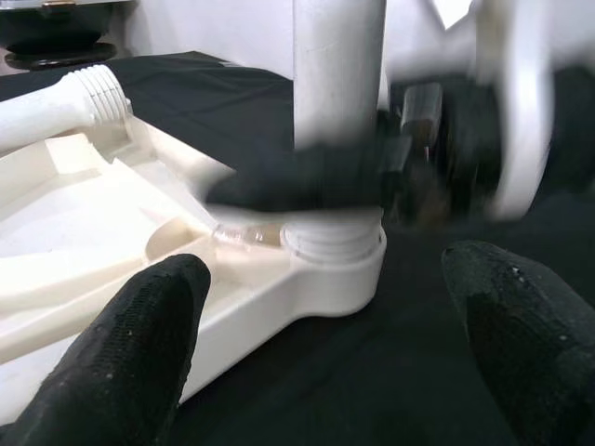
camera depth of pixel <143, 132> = 31.8 centimeters
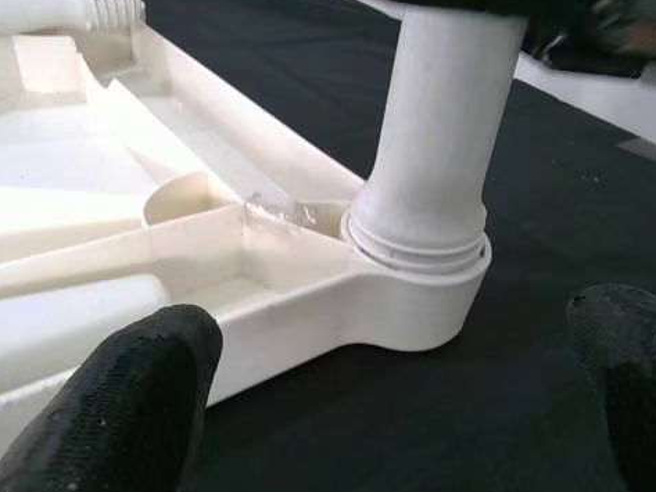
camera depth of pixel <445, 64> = 14.8 centimeters
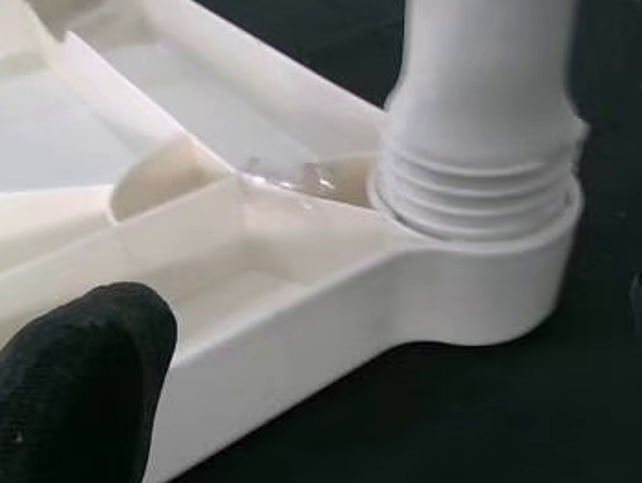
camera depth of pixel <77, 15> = 36.0 centimeters
